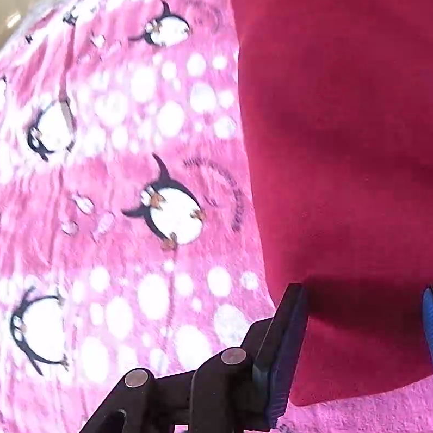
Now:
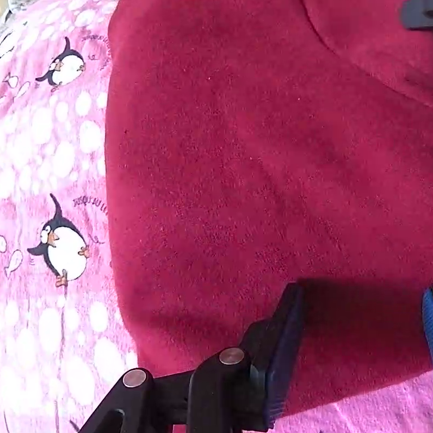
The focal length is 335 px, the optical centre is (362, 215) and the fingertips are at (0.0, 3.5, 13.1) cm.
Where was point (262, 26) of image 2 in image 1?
[408, 13]
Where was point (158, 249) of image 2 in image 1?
[312, 213]
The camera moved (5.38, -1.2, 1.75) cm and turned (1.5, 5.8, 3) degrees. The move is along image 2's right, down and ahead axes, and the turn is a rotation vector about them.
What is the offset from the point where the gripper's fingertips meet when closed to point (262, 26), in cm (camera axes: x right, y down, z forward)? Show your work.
Same point in image 1: (408, 13)
Lens distortion: too large to triangulate
Depth ≈ 13.9 cm
Right of the camera ≈ -4.9 cm
Down from the camera ≈ -9.1 cm
From the fingertips = (right, down, depth) - fingertips = (-4.9, -9.1, 13.9) - (0.0, 3.5, 13.1) = (-4.9, -12.6, 0.8) cm
Would closing now pinch that exact spot? no
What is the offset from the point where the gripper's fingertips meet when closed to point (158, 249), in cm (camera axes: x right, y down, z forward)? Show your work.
Same point in image 1: (312, 213)
Lens distortion: too large to triangulate
Depth ≈ 11.1 cm
Right of the camera ≈ -7.8 cm
Down from the camera ≈ 1.3 cm
From the fingertips = (right, down, depth) - fingertips = (-7.8, 1.3, 11.1) - (0.0, 3.5, 13.1) = (-7.8, -2.2, -2.0) cm
Would closing now pinch that exact spot? no
